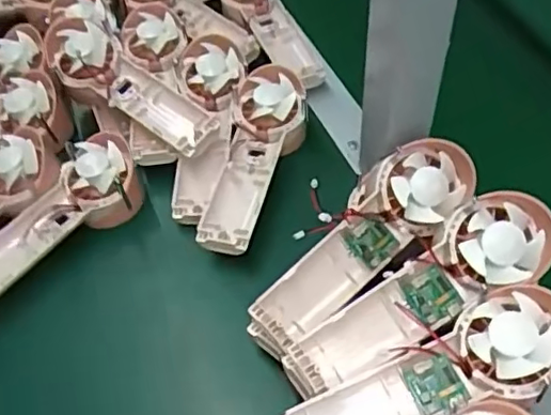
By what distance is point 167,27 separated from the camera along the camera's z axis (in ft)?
1.996

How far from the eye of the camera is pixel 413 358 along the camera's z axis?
0.373 m

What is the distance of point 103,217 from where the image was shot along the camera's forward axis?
1.666 ft

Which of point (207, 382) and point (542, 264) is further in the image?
point (207, 382)

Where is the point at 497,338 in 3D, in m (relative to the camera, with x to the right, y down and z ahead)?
(0.126, 0.075, 0.355)

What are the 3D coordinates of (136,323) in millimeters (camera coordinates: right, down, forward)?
(-107, 89, 481)

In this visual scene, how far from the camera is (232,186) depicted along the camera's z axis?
0.511 m

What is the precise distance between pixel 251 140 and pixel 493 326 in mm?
266

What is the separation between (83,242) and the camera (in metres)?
0.515

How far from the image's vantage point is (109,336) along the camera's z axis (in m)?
0.474

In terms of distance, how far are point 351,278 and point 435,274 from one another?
0.063m

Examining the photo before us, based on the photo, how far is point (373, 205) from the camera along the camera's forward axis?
438 millimetres

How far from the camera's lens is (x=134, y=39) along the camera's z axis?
23.44 inches

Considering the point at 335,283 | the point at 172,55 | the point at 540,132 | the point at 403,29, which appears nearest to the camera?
the point at 335,283

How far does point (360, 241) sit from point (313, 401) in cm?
11.3

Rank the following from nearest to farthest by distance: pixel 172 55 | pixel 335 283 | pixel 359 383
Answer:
pixel 359 383, pixel 335 283, pixel 172 55

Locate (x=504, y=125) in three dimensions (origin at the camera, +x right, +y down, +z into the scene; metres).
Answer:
(0.250, -0.089, 0.690)

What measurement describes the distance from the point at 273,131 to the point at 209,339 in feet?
0.610

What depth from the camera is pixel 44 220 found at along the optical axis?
1.646 feet

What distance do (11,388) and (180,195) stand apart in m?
0.194

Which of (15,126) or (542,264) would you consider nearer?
(542,264)

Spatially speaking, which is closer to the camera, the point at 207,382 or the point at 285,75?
the point at 207,382

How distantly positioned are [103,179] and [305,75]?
212 mm
